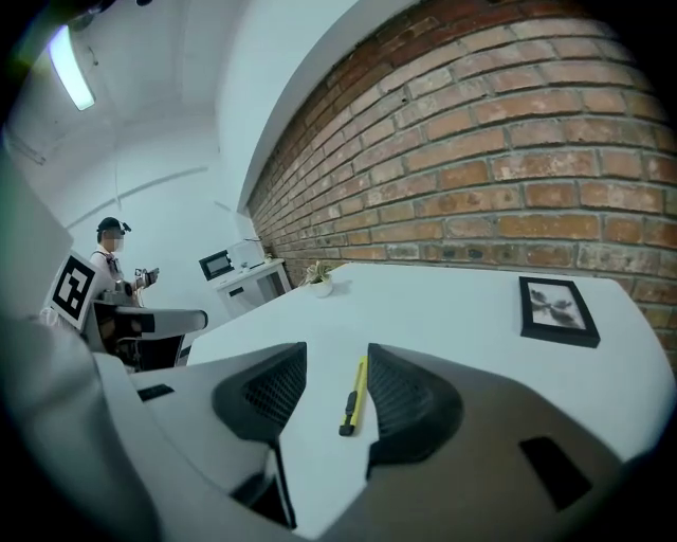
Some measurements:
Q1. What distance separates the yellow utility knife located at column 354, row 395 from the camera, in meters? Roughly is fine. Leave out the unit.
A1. 0.14

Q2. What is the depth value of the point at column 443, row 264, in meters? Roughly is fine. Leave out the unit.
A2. 0.37

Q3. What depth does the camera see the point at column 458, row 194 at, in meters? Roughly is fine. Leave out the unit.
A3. 0.28

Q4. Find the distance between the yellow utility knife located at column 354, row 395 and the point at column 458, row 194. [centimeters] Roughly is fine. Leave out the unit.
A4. 41

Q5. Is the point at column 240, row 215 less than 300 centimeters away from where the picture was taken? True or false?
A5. true

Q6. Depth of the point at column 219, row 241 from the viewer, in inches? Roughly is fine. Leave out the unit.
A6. 64

